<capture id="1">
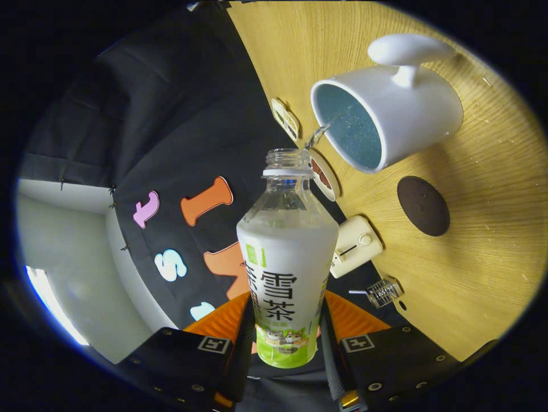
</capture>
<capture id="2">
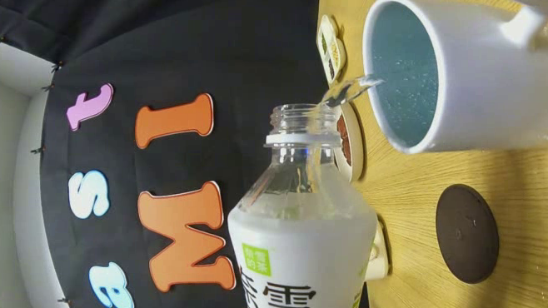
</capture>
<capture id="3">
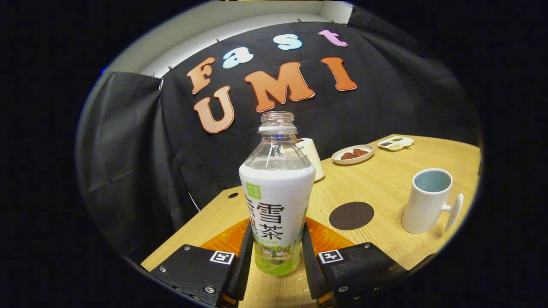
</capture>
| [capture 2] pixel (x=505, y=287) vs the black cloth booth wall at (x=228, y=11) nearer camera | pixel (x=505, y=287) |
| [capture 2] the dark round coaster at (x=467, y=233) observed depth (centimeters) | 17 |
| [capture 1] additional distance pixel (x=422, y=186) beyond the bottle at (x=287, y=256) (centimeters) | 8 |
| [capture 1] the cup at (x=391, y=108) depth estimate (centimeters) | 6 |
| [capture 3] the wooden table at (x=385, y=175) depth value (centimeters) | 30 |
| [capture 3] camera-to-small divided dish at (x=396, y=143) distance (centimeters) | 45 |
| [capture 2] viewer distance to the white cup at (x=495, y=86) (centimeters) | 6 |
